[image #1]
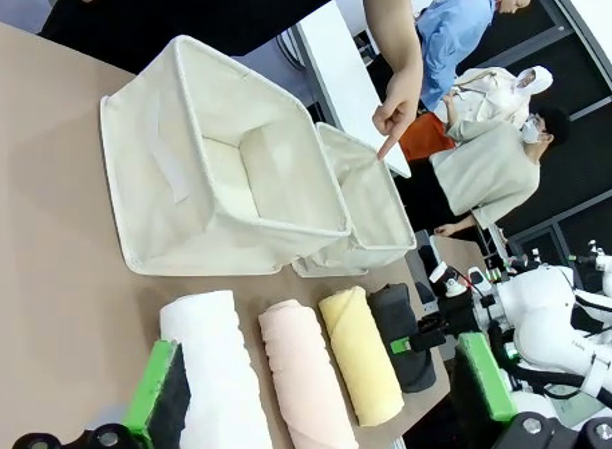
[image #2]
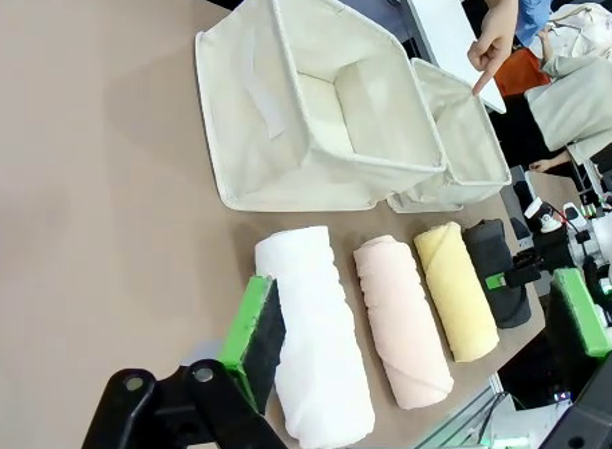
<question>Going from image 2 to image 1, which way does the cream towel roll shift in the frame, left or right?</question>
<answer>left</answer>
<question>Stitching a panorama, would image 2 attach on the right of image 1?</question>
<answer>no</answer>
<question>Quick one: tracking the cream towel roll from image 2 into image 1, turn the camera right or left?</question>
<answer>left</answer>
